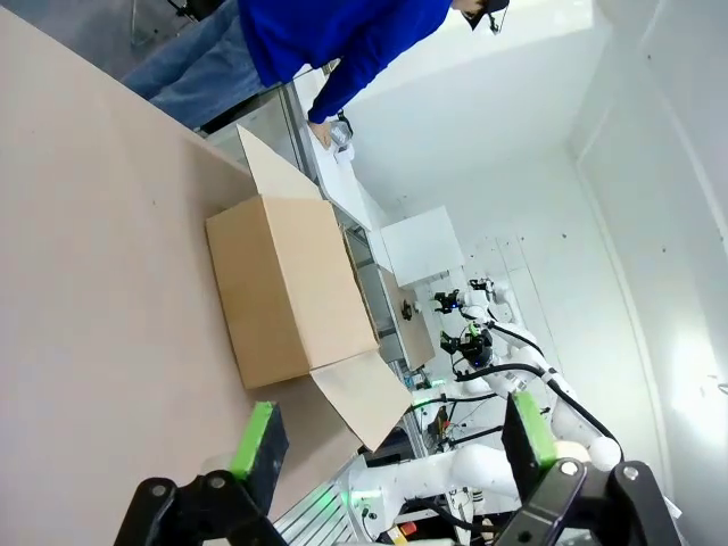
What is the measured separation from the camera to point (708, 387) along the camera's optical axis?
193.7cm

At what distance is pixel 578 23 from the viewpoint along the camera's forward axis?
1.793m

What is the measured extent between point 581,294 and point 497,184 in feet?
3.706

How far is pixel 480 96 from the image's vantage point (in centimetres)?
230.8

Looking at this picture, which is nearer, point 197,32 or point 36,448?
point 36,448

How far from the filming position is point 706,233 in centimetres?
175.3

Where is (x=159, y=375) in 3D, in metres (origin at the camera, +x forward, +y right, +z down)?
(0.388, -0.214, 0.101)

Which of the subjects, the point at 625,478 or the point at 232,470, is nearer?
the point at 625,478

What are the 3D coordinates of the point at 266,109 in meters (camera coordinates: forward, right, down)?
(2.226, -0.569, -0.987)

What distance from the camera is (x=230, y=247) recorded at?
0.537 meters

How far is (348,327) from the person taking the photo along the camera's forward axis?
0.673 metres

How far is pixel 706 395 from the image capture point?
195.4cm

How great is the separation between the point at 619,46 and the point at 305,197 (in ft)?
7.889

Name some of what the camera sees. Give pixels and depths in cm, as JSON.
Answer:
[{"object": "box", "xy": [290, 290], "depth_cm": 52.3}]

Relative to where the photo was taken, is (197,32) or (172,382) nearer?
(172,382)

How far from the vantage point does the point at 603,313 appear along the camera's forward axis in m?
2.865

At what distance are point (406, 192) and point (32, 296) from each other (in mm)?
3127

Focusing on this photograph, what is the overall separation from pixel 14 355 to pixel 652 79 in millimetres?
2738
